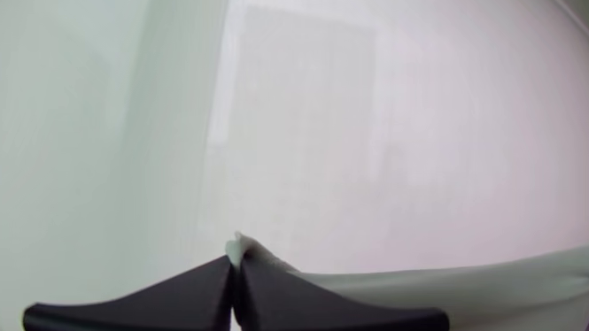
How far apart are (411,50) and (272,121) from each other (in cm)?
25.1

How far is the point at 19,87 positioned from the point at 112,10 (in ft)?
0.69

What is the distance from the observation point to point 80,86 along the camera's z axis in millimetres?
364

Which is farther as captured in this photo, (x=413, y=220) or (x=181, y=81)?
(x=413, y=220)

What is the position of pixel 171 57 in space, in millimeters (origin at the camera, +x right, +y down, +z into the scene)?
(-166, -155, 385)

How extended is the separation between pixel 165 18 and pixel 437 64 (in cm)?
42.3

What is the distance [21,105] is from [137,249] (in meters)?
0.32

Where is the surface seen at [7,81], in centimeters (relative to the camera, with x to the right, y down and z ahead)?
(-48.4, -16.0, 34.1)

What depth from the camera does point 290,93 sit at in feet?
1.34

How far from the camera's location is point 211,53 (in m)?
0.39

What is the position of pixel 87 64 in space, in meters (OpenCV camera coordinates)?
(-0.302, -0.160, 0.365)

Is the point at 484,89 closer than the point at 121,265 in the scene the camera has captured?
No

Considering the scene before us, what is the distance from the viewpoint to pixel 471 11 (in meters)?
0.45

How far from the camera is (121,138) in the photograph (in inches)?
14.87

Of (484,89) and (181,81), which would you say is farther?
(484,89)

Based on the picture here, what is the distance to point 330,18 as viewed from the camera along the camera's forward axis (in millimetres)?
416

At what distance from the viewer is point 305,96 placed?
16.23 inches

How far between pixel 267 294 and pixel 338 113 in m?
0.38

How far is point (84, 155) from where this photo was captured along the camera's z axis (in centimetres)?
37.0

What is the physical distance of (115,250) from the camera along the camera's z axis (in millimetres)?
381

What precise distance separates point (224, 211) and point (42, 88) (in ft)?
1.18
